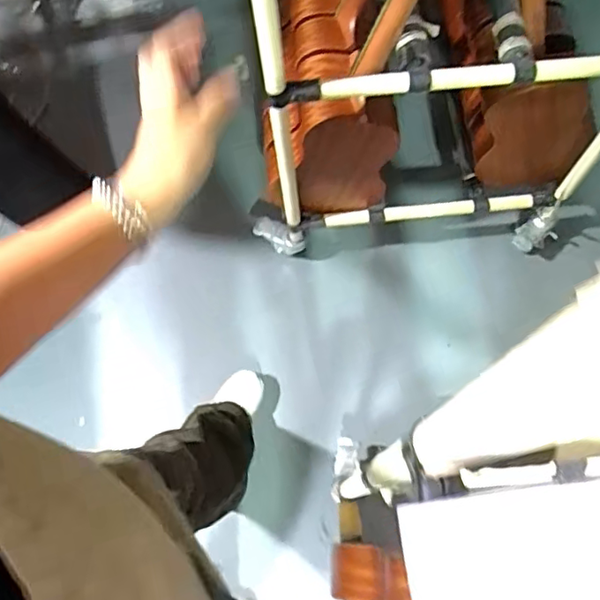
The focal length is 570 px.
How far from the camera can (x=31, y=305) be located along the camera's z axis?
36.0 cm

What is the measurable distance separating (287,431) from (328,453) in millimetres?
101

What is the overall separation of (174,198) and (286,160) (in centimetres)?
63.1

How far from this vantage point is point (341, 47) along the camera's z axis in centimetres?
102.0

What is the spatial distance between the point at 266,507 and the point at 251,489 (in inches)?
1.86

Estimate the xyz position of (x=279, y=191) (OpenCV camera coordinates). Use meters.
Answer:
(-0.041, -0.216, 1.147)

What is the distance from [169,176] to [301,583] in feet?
3.202

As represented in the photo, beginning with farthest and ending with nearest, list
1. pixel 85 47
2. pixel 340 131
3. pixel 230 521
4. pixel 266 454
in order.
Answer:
pixel 85 47 > pixel 266 454 > pixel 230 521 > pixel 340 131

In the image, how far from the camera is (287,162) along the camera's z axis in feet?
3.396

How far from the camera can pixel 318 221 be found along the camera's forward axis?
47.57 inches

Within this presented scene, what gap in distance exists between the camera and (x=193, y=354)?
1.312 m

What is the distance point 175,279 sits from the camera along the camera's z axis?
130.5 centimetres

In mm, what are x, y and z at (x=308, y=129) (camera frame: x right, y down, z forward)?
(14, -285, 959)

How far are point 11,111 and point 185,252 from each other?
475 mm

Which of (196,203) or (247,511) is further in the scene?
(196,203)

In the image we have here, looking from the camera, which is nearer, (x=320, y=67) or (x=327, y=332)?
(x=320, y=67)

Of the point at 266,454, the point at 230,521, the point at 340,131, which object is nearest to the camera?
the point at 340,131

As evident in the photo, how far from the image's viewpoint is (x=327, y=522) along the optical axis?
1186mm

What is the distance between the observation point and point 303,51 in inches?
39.80

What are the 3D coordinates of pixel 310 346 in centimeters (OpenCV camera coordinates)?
(2.3, 10.6, 131.3)

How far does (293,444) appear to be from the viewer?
1.239 metres

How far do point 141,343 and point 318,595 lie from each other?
64.9cm

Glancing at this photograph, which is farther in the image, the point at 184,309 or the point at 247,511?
the point at 184,309
